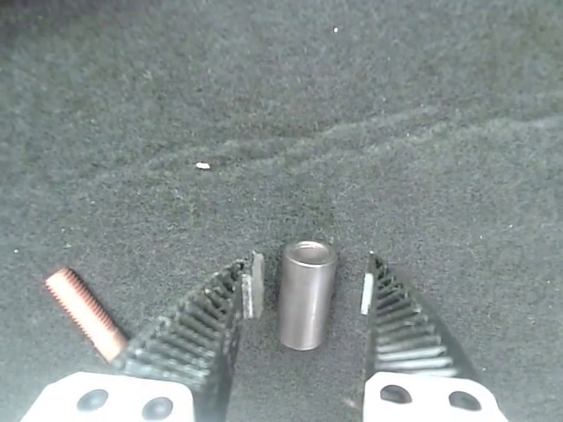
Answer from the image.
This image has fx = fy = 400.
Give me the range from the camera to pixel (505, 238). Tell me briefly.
Roughly 13.7 centimetres.

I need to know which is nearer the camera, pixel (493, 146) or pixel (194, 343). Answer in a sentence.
That's pixel (194, 343).

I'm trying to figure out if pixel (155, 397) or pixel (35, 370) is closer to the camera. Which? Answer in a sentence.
That's pixel (155, 397).

